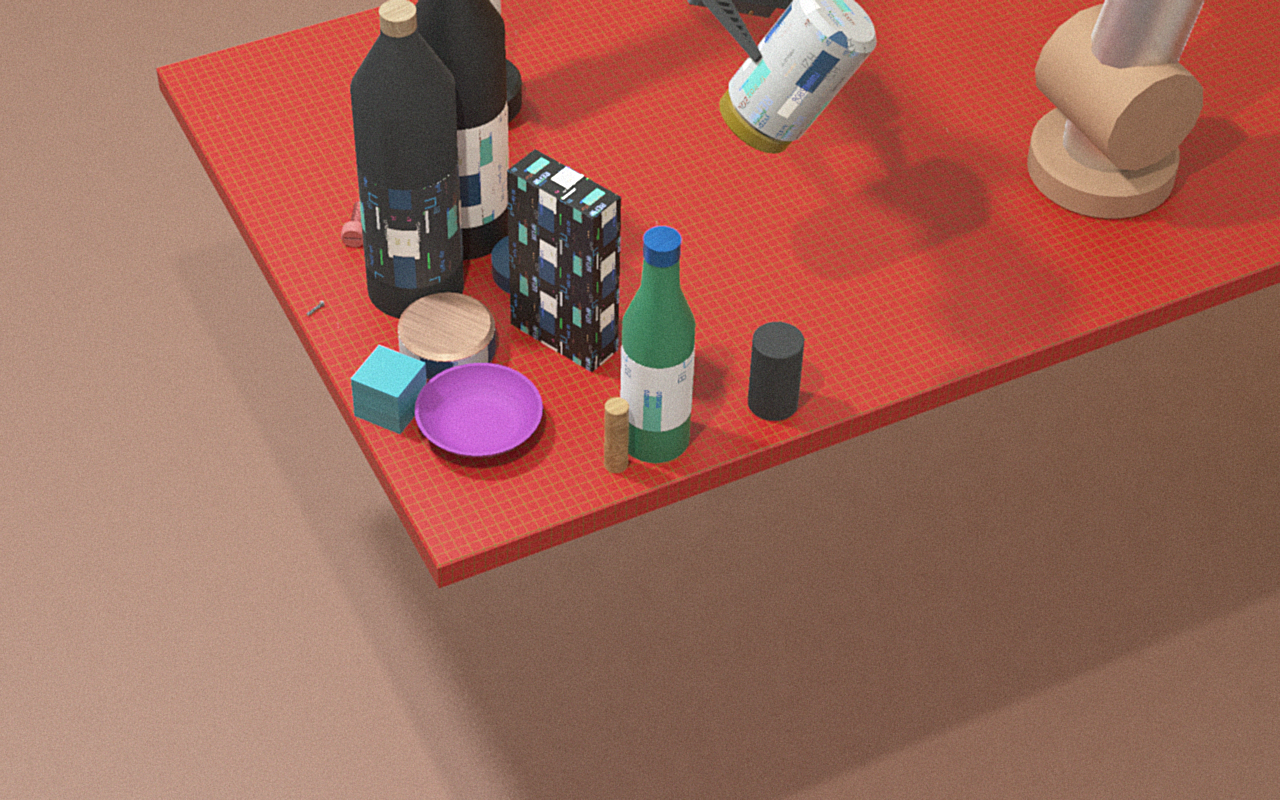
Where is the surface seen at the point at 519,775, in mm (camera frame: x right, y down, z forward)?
(-141, 439, 2739)

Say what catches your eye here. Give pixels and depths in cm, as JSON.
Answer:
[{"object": "bottle", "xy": [407, 166], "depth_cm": 197.4}, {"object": "cylinder", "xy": [775, 370], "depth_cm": 198.3}]

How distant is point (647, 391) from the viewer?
193.1 cm

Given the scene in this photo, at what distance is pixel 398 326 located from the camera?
205.5cm

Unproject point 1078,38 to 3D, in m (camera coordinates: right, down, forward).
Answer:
(0.406, -0.334, 2.169)

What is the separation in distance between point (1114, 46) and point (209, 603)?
4.474 feet

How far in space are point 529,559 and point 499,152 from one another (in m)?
0.97

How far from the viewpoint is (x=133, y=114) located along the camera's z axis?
3549 millimetres

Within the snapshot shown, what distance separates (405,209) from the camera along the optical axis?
6.590 ft

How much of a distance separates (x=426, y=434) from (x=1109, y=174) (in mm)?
708

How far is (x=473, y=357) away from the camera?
203.7 cm

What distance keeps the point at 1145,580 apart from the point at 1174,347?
0.43 m

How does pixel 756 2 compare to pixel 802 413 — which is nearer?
pixel 756 2

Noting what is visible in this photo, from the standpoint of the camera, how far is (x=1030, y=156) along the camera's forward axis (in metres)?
2.25

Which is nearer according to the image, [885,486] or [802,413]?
[802,413]

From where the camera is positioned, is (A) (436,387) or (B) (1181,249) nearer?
(A) (436,387)

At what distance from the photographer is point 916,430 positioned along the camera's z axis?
313.3 centimetres

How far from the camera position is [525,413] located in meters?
2.02
